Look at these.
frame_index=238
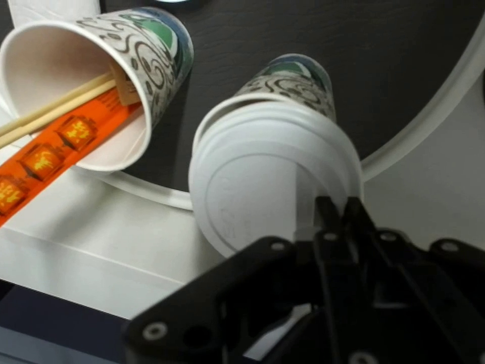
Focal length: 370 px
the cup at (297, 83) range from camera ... 8.4 inches
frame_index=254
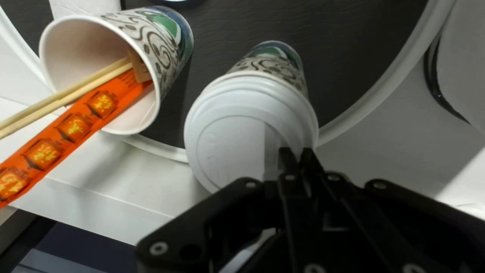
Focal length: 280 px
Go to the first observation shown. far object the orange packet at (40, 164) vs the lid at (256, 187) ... the orange packet
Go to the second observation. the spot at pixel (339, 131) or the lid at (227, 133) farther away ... the spot at pixel (339, 131)
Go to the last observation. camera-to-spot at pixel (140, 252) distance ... 3.2 inches
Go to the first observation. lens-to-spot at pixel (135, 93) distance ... 9.7 inches
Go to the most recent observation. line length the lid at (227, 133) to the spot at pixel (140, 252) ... 4.0 inches
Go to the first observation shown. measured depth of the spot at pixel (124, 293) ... 14.7 inches
